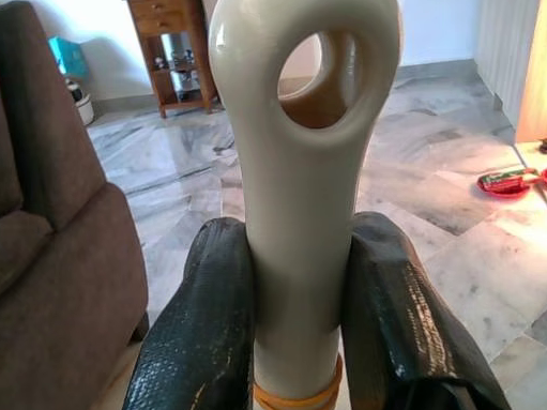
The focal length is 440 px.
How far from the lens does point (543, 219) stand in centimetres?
127.3

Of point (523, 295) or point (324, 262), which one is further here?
point (523, 295)

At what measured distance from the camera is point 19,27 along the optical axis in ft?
2.51

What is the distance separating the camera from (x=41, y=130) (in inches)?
30.87

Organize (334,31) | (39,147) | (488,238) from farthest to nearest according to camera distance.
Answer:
(488,238) → (39,147) → (334,31)

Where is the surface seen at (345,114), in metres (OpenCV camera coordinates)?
(0.011, -0.014, 0.069)

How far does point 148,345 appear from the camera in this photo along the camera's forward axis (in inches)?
2.48

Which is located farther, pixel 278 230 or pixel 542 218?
pixel 542 218

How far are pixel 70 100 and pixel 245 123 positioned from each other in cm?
88.3

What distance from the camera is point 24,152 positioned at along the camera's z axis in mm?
771

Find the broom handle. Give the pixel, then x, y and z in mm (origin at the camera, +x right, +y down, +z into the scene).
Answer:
(298, 175), at (4, -5, 68)

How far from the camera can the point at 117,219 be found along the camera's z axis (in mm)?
907

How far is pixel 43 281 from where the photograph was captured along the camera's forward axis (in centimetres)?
75.7

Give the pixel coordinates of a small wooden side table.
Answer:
(169,35)

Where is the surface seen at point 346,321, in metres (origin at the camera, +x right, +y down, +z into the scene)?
(0.014, 0.023, 0.087)

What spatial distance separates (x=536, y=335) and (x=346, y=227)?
107.0 cm

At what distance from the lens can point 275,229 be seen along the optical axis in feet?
0.25

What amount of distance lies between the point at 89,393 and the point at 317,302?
0.94 metres
